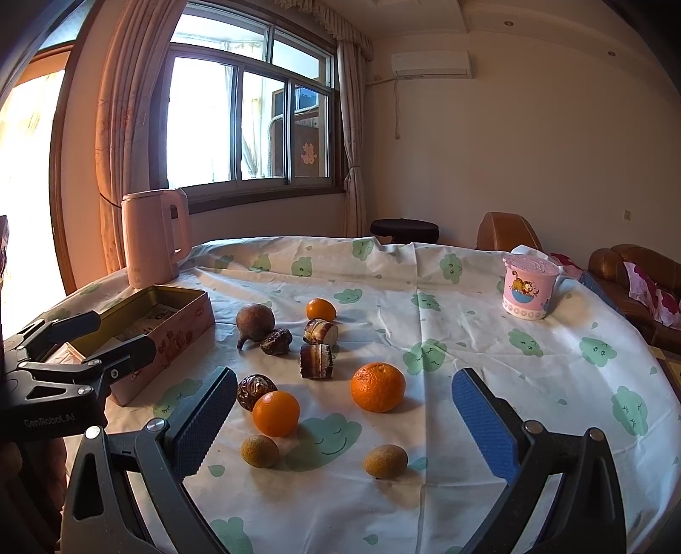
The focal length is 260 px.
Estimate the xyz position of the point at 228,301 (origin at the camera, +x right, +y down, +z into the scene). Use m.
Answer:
(-0.192, 0.013, 0.407)

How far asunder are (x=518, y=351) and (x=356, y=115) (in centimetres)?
247.2

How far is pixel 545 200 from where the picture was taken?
173.4cm

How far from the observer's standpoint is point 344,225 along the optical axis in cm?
251.5

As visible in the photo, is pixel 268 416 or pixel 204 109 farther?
pixel 204 109

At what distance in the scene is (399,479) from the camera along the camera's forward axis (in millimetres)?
144

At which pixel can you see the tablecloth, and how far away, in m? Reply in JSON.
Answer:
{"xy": [468, 324], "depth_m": 0.333}

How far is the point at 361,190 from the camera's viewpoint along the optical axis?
2375mm

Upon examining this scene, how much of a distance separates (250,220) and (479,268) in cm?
147.1

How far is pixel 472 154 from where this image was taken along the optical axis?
195.3 cm

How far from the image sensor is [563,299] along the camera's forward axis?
1.070 feet

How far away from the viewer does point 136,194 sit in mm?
395

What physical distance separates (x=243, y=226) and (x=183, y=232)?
1109 mm

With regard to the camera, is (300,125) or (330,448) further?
(300,125)

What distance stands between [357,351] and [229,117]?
1727 millimetres

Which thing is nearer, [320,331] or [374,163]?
[320,331]

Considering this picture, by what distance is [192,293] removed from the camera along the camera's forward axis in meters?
0.34

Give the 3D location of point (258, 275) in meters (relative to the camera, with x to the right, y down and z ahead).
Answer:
(-0.164, -0.035, 0.490)
